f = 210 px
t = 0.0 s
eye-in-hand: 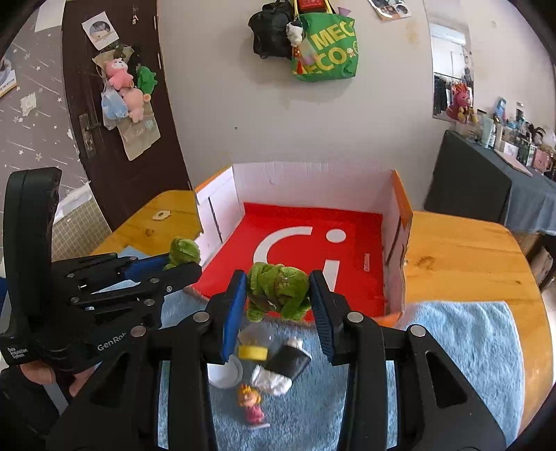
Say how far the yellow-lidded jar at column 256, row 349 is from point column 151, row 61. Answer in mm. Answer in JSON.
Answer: {"answer_mm": 1698}
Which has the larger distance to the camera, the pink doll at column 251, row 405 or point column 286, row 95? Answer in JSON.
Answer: {"answer": "point column 286, row 95"}
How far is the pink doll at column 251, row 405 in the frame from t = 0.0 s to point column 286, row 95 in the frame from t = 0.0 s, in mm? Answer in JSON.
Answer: {"answer_mm": 1294}
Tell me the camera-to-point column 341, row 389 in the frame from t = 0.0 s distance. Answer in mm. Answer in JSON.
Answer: {"answer_mm": 147}
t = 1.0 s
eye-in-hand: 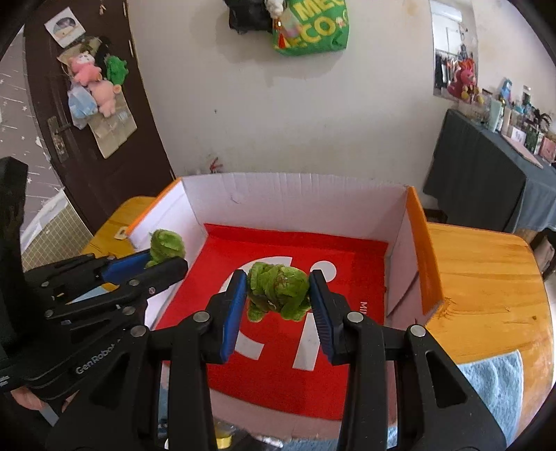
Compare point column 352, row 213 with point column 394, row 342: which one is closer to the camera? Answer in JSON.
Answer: {"answer": "point column 394, row 342"}
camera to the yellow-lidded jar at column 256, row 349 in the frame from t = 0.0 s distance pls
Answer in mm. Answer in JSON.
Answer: {"answer_mm": 180}
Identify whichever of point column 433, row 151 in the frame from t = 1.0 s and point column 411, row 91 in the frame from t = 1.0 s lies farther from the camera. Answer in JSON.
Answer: {"answer": "point column 433, row 151 in the frame from t = 1.0 s"}
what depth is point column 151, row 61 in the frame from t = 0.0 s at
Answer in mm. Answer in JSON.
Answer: {"answer_mm": 976}
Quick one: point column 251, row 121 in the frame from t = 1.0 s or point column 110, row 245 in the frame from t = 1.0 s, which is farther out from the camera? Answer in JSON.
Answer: {"answer": "point column 251, row 121 in the frame from t = 1.0 s"}
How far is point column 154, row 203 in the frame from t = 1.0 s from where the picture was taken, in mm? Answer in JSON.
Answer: {"answer_mm": 221}
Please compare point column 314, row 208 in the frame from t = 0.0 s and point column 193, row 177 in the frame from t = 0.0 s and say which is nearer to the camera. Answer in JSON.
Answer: {"answer": "point column 314, row 208 in the frame from t = 0.0 s"}
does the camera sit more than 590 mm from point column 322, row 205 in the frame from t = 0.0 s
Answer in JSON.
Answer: {"answer": false}
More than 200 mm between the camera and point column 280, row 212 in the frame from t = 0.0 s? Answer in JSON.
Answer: {"answer": true}
